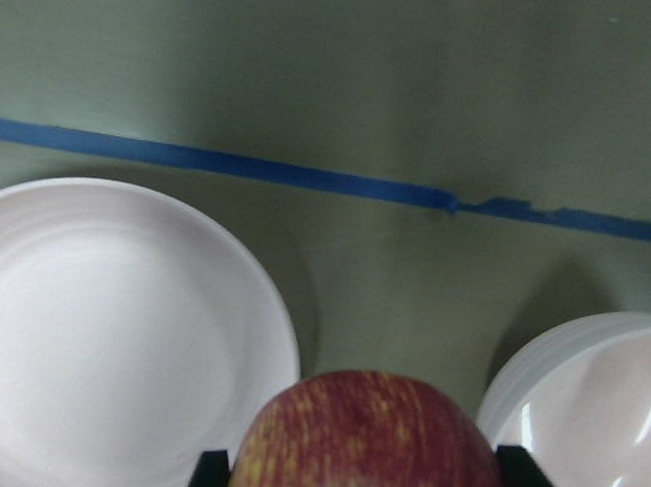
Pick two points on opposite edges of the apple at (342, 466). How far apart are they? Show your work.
Physical span ~ 6.1 cm
Opposite edges: (233, 466), (497, 466)
Apparent span = 497 - 233 = 264 px
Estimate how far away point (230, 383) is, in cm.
30.7
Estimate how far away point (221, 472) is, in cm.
13.9
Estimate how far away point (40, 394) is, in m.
0.303
